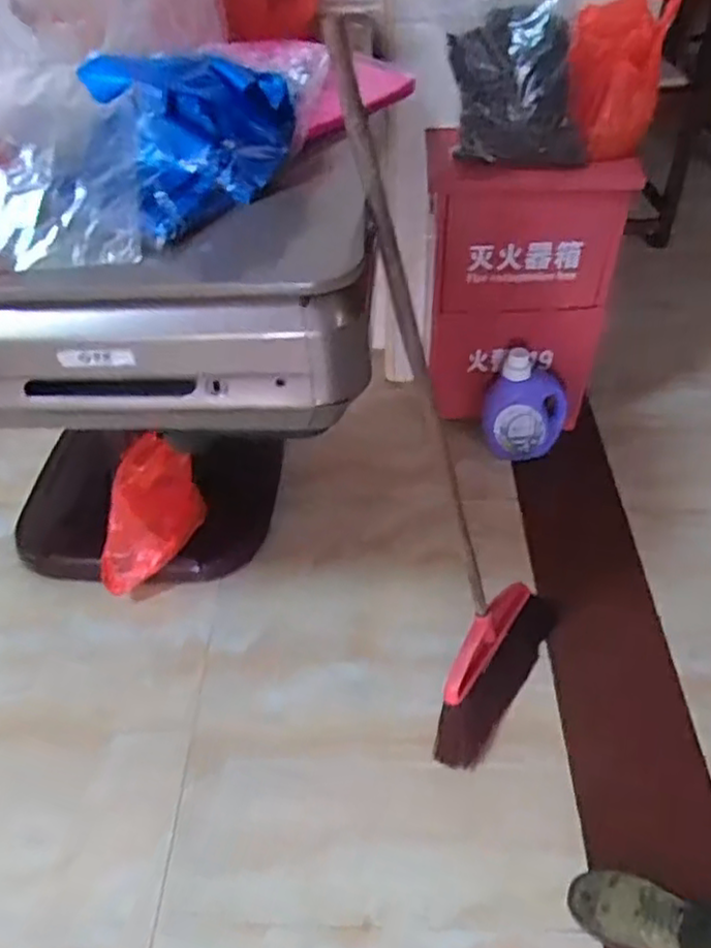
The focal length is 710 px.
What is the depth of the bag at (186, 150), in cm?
78.0
